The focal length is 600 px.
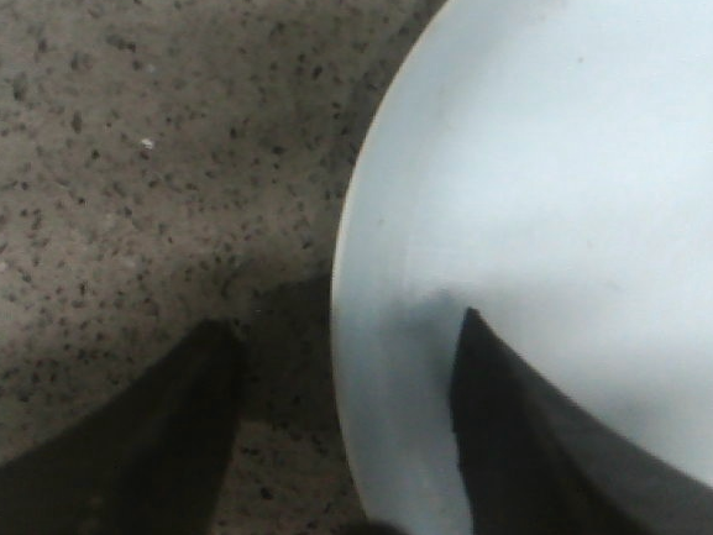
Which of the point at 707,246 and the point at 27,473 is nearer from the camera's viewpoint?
the point at 27,473

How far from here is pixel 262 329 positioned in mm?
130

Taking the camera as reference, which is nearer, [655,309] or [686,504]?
[686,504]

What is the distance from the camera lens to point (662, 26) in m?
0.13

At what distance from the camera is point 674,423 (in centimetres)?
13.3

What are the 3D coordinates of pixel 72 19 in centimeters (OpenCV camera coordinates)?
(-6.1, -5.3, 12.8)

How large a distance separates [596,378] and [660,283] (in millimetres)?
25

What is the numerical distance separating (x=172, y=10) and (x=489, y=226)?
0.08m

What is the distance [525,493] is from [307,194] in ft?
0.24

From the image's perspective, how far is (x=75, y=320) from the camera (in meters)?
0.13

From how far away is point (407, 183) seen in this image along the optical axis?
12.2cm

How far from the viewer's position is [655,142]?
133 mm

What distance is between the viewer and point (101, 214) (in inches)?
5.04

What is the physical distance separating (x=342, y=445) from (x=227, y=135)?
7.1 cm

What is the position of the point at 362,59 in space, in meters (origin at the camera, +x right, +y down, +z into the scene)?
(0.001, -0.045, 0.130)

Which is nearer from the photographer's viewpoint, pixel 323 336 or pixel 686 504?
pixel 686 504

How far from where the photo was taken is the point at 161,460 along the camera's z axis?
0.09 meters

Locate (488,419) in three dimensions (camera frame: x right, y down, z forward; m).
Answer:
(0.023, 0.026, 0.106)

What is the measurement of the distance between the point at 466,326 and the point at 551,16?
6.6 centimetres

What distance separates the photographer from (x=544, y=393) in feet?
0.31

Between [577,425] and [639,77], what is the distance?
8.4 cm
